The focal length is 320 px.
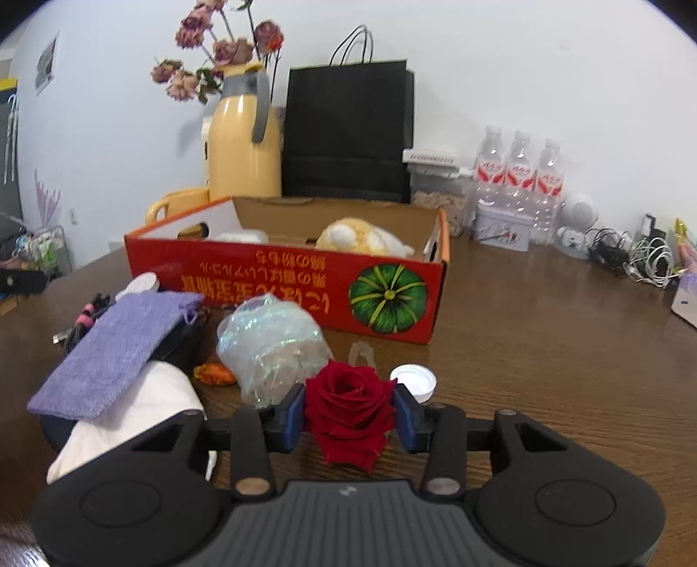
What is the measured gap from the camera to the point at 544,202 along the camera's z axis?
53.1 centimetres

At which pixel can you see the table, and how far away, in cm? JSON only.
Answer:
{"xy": [545, 349], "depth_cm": 25.5}

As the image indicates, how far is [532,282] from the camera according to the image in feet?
1.290

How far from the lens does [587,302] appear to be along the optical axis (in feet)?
1.151

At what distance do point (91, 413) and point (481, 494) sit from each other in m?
0.175

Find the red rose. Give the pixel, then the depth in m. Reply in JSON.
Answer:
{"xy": [349, 410], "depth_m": 0.125}

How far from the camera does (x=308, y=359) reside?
175mm

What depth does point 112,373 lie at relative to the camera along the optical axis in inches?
5.91

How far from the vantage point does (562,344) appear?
263 mm

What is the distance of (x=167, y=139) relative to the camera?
80.0cm

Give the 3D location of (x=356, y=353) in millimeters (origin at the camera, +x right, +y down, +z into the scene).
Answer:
(5, 29, 241)

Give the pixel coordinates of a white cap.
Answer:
[413,383]

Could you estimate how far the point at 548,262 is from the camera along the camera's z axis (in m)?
0.482

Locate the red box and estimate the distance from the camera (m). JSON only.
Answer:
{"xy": [283, 284], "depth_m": 0.260}

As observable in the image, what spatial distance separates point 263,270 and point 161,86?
0.989m

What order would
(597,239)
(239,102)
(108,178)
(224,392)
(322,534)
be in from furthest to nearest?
(108,178), (597,239), (239,102), (224,392), (322,534)

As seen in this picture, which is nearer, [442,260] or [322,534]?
[322,534]

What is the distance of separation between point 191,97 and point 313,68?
0.269m

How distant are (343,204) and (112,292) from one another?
33.8 centimetres

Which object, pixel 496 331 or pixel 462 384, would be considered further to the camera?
pixel 496 331

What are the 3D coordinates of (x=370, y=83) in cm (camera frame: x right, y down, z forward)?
(3.8, -42.9, 48.9)
